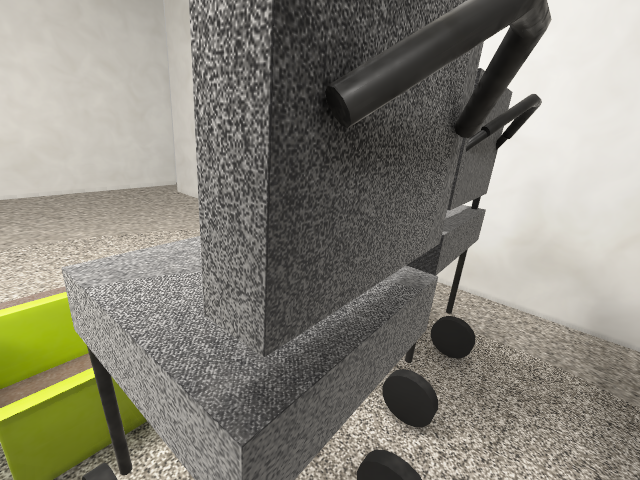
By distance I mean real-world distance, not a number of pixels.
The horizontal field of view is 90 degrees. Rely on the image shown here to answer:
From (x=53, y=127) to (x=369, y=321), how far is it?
5976mm

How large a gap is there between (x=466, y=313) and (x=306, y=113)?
265.6 centimetres

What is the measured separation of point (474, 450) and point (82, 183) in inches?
241.19

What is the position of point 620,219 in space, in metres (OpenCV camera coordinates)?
(2.044, -0.139, 2.181)

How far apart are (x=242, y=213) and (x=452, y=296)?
1864mm

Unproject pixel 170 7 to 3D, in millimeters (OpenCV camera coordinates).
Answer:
(-2226, -3461, 4774)

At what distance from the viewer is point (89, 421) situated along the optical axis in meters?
1.244

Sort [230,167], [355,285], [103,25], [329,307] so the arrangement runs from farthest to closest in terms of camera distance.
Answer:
[103,25]
[355,285]
[329,307]
[230,167]

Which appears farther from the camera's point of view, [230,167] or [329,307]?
[329,307]

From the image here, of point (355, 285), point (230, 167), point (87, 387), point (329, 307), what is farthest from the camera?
point (87, 387)

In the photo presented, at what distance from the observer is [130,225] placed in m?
3.898

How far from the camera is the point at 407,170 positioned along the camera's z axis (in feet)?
1.733

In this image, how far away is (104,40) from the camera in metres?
4.879

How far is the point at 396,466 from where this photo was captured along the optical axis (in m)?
1.089

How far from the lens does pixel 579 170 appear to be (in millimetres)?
2260

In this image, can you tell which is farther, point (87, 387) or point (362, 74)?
point (87, 387)

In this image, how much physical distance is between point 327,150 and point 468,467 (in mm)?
1607

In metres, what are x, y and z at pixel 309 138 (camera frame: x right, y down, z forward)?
(-0.011, -0.102, 0.322)

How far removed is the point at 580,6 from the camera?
2.081m

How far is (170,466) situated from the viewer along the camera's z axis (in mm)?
1277

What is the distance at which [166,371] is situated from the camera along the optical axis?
18.31 inches

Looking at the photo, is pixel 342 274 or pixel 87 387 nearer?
pixel 342 274

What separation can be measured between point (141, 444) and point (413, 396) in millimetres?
1199
